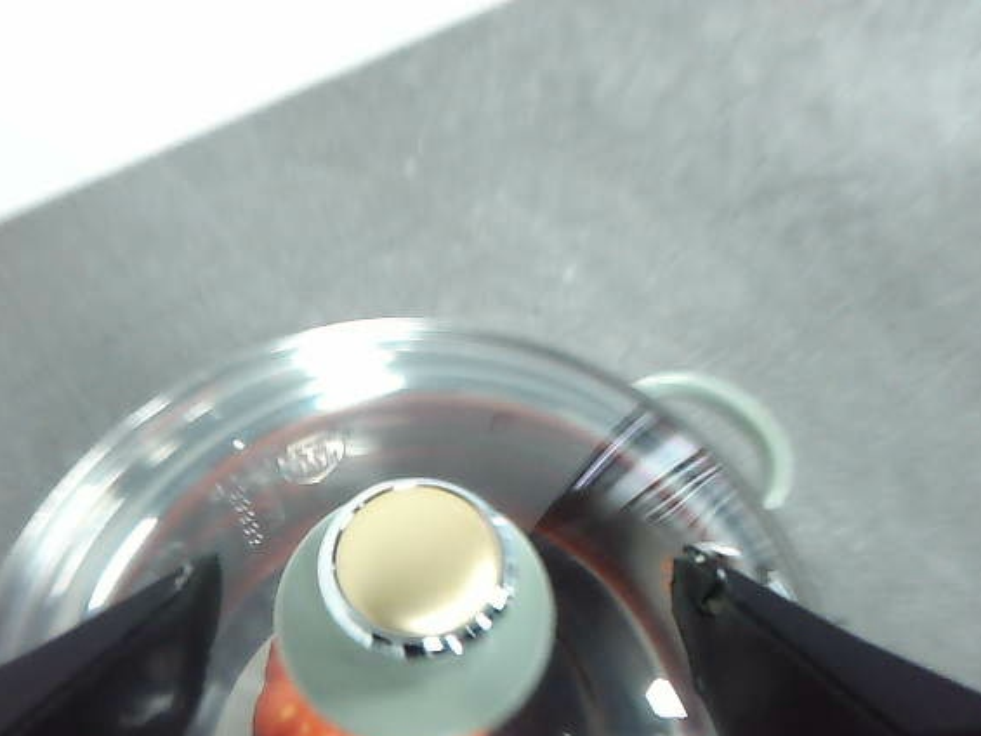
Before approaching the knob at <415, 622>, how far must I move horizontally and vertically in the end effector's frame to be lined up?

Shift 0.8 centimetres left and 3.8 centimetres down.

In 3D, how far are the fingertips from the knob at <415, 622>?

It measures 5.7 centimetres.

